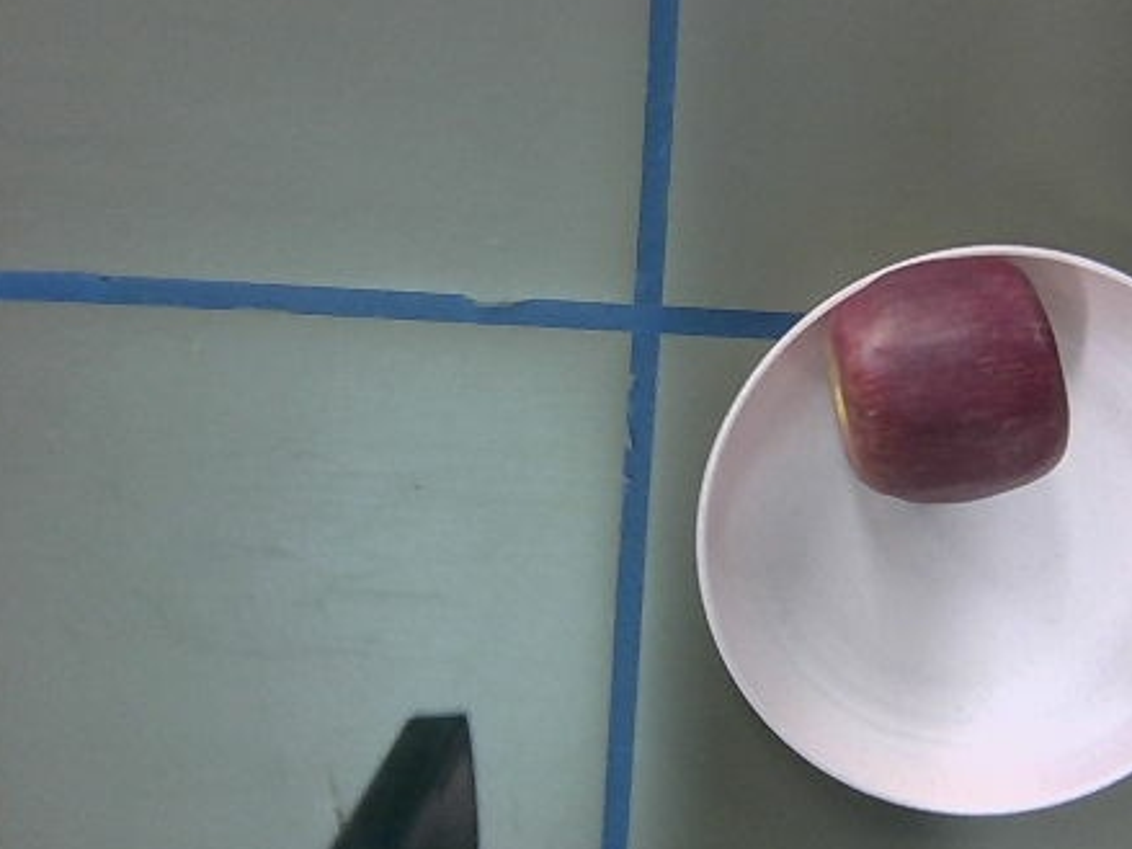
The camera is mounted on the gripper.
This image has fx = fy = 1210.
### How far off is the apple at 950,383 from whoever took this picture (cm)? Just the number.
34.7

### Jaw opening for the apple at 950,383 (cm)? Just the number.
6.6

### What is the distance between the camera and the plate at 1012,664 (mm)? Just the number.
438

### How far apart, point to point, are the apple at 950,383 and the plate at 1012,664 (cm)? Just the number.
13.8

